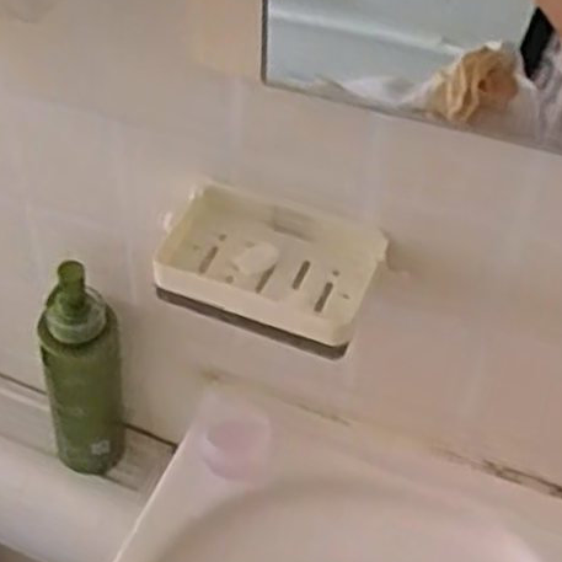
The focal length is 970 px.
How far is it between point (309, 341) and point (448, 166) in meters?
0.14

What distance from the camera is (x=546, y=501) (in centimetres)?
74.2

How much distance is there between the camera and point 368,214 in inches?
24.62

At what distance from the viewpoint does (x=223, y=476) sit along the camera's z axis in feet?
2.46

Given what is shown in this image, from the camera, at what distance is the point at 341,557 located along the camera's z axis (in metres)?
0.73

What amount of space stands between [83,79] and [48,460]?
424 mm

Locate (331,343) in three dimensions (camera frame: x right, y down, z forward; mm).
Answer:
(31, 39, 597)

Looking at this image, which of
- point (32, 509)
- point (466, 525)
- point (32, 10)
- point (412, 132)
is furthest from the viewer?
point (32, 509)

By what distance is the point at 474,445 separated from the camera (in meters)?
0.74

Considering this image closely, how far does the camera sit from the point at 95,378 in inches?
31.74

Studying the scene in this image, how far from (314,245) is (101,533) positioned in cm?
40.8

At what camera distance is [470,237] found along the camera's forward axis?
62.1cm

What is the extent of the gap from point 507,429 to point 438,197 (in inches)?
8.47

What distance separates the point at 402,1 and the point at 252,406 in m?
1.82

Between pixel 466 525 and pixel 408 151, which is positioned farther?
pixel 466 525

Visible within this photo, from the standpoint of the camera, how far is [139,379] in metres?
0.85

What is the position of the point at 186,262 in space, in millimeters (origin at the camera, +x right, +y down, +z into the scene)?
(-63, -12, 638)

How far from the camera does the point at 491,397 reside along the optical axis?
715mm

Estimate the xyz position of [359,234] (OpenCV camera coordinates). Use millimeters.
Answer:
(51, -30, 635)

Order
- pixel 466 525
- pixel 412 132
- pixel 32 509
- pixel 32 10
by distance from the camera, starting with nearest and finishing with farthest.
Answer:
pixel 32 10, pixel 412 132, pixel 466 525, pixel 32 509

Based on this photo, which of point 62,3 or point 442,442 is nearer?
point 62,3

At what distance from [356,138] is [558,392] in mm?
242

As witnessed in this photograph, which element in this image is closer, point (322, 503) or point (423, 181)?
point (423, 181)
